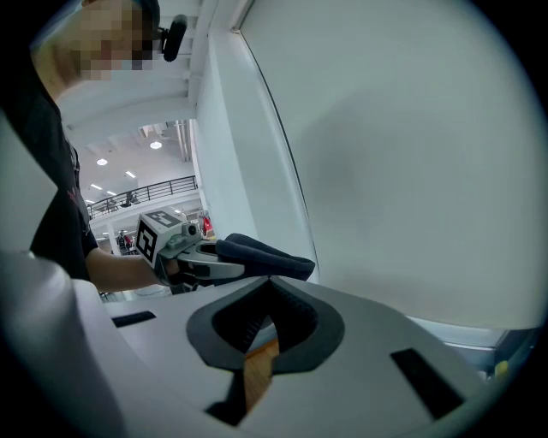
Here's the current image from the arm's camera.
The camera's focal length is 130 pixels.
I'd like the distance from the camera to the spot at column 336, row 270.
0.454 meters.
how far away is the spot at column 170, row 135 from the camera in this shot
4.376 meters.
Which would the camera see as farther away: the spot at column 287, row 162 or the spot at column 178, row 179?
The spot at column 178, row 179.
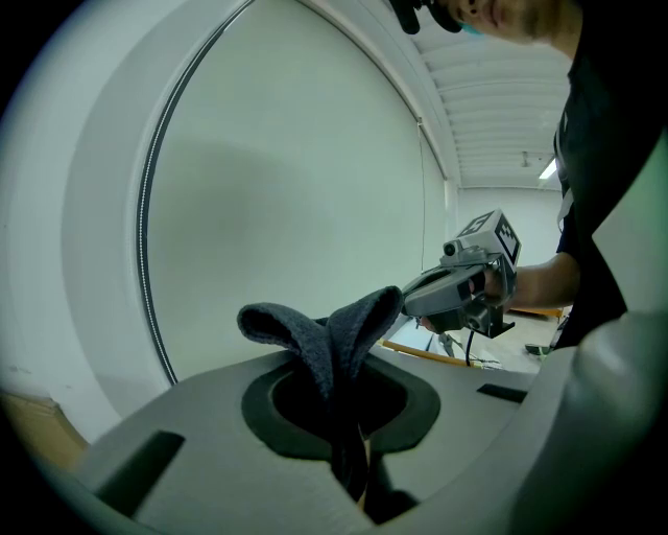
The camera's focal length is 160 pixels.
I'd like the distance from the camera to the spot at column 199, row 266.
0.282 meters.
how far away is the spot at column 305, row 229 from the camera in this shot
0.468 meters.
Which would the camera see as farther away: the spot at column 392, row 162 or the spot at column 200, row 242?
The spot at column 392, row 162.
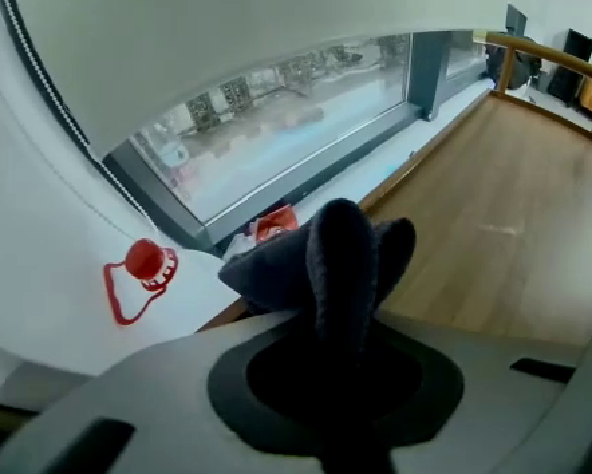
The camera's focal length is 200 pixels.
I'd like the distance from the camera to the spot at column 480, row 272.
0.125 meters.
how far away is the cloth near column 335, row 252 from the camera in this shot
0.076 meters.
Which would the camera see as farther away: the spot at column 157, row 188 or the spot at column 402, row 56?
The spot at column 402, row 56.
